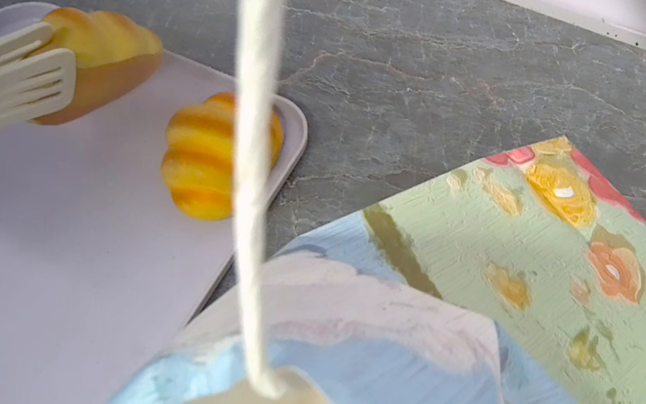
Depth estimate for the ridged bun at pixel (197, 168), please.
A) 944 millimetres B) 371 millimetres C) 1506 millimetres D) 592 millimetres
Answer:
B
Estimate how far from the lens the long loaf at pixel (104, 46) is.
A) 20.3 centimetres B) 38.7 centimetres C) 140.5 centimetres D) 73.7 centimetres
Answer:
B
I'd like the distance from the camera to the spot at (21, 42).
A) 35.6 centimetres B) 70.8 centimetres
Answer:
A
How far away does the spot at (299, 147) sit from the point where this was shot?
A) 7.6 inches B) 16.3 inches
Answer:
B
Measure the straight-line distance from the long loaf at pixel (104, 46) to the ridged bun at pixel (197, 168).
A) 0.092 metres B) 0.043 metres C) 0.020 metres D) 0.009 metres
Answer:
A
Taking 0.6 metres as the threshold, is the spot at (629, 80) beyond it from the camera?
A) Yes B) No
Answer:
B
